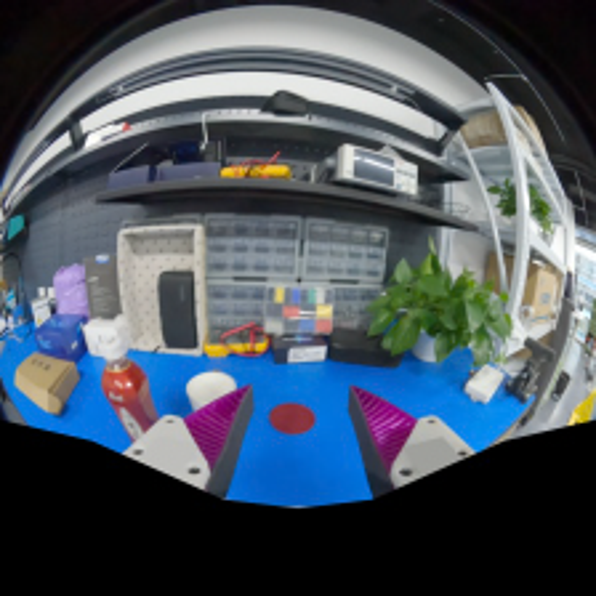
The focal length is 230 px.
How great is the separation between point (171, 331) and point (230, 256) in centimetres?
26.6

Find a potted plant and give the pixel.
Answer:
[440, 307]

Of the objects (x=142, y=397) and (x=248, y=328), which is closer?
(x=142, y=397)

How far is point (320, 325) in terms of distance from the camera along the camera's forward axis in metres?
0.66

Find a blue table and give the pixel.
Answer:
(307, 395)

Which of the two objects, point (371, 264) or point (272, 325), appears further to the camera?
point (371, 264)

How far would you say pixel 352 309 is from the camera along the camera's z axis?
75.2 centimetres

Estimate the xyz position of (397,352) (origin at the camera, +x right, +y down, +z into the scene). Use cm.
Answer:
(23.6, 13.4, 51.4)

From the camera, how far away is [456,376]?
53.2cm

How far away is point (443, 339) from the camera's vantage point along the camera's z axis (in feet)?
1.52

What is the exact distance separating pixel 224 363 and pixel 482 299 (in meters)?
0.67

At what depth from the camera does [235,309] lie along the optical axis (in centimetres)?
67.5

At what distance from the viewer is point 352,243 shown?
684 millimetres

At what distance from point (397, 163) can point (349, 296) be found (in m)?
0.43

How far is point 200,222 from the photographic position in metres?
0.58

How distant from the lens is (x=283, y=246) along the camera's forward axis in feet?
2.13

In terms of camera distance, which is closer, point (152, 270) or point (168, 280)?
point (168, 280)

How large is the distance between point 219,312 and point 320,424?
0.44m

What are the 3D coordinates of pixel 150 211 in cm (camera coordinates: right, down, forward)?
(-54.5, -31.1, 67.7)
